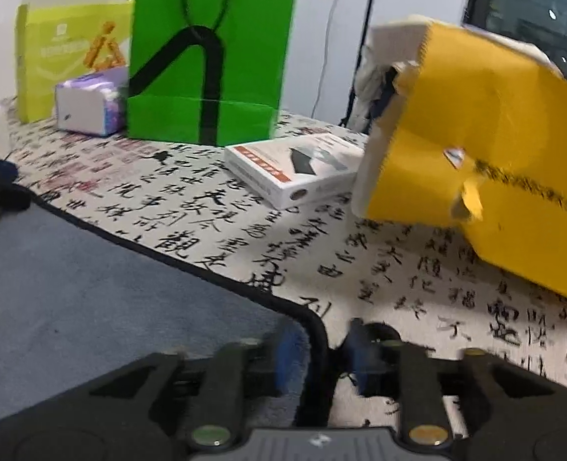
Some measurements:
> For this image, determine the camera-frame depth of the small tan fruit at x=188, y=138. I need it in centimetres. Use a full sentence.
No small tan fruit in view, so I can't say.
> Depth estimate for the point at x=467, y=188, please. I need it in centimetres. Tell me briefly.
15.5 centimetres from the camera.
